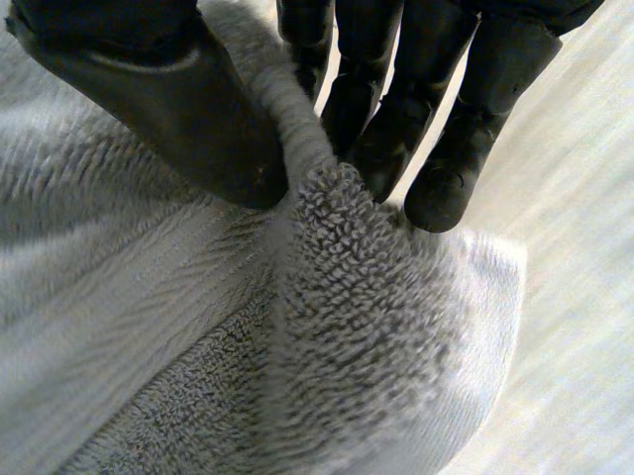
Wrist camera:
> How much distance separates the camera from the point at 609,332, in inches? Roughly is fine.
Approx. 17 inches
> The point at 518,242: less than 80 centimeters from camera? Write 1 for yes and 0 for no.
1
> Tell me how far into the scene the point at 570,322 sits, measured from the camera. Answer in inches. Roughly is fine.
Approx. 18 inches
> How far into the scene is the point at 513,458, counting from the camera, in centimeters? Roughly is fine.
Approx. 46 centimeters
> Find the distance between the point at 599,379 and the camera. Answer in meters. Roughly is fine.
Approx. 0.44 meters
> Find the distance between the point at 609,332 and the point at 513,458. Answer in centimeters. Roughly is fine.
Approx. 18 centimeters
